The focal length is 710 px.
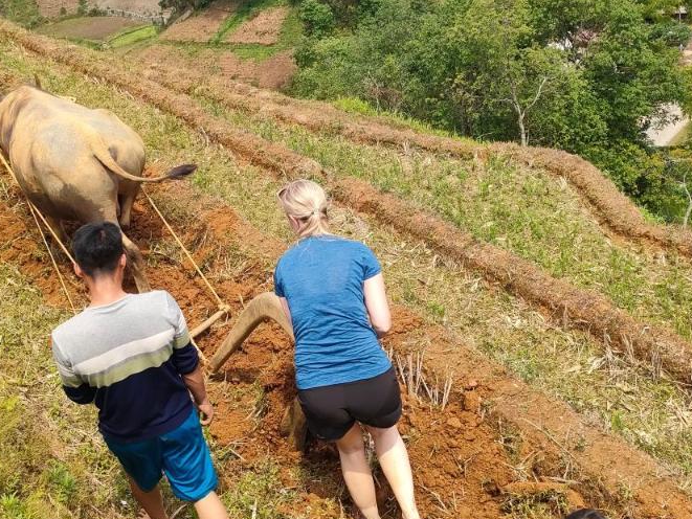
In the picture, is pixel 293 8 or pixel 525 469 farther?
pixel 293 8

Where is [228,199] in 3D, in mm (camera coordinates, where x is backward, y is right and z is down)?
(-8175, -1361, -709)

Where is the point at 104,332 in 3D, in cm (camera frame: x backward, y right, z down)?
(-317, -107, 32)

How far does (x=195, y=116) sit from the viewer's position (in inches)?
421

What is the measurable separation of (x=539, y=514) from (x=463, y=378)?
3.43 ft

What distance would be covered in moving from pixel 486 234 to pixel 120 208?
14.6 feet

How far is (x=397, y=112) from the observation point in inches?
753

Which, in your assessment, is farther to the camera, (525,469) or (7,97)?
(7,97)

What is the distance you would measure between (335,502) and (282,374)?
3.58 ft

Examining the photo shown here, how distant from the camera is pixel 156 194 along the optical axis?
7.38 m

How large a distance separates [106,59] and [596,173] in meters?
9.69

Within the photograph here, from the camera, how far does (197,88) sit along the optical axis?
1303 cm

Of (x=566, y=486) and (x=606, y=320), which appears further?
(x=606, y=320)

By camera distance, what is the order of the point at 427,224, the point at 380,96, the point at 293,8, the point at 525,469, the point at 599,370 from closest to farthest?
1. the point at 525,469
2. the point at 599,370
3. the point at 427,224
4. the point at 380,96
5. the point at 293,8

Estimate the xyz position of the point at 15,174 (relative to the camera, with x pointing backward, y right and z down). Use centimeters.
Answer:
(-657, -310, -81)

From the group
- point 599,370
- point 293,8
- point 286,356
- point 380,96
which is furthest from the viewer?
point 293,8

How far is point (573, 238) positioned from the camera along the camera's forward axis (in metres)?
8.92

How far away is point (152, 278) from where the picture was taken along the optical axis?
6.49 meters

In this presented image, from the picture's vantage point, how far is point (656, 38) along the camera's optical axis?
22507 millimetres

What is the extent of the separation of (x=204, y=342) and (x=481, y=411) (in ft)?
7.38

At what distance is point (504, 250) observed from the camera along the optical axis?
800 centimetres

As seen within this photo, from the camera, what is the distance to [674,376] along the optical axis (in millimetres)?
6270

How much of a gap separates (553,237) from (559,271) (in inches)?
35.9
